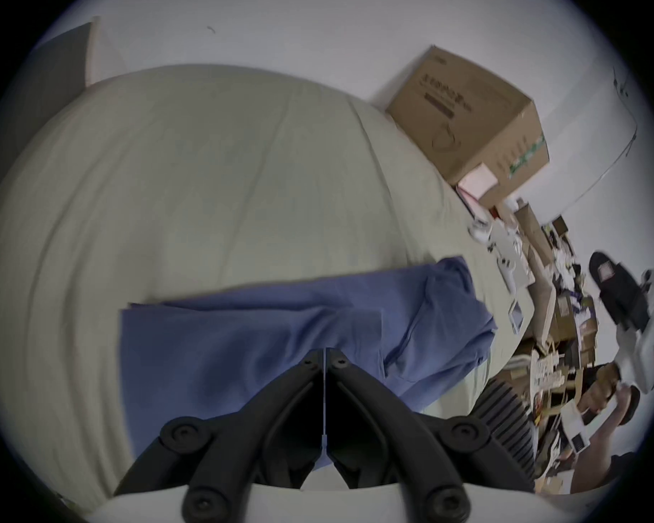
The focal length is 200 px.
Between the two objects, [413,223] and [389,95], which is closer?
[413,223]

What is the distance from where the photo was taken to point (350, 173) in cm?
32.9

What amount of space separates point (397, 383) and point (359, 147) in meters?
0.447

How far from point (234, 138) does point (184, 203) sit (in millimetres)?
155

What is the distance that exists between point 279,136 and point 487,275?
0.584 metres

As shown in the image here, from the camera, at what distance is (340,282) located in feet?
0.679

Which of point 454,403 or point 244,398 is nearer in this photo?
point 244,398

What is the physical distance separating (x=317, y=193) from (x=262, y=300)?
16.7 cm

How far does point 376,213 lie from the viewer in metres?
0.301

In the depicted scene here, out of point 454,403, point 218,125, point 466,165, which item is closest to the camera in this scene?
point 454,403

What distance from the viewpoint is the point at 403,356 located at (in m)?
0.183

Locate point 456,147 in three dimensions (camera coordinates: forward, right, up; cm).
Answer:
(58.4, 48.5, 43.0)

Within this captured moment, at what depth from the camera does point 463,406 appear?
0.679ft

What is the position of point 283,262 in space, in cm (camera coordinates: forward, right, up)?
(19.3, -4.2, -0.1)

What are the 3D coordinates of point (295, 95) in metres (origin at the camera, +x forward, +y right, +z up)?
(0.463, -0.089, 0.486)

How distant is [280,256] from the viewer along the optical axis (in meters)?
0.195

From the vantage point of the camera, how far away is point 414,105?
0.720m

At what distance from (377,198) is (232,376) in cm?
31.6

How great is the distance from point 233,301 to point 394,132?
79.6 cm

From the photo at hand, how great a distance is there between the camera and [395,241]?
286mm

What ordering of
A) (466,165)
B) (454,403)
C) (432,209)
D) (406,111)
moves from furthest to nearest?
(406,111)
(466,165)
(432,209)
(454,403)

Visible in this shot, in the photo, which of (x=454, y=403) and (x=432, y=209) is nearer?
(x=454, y=403)

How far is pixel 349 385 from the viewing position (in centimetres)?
7.1
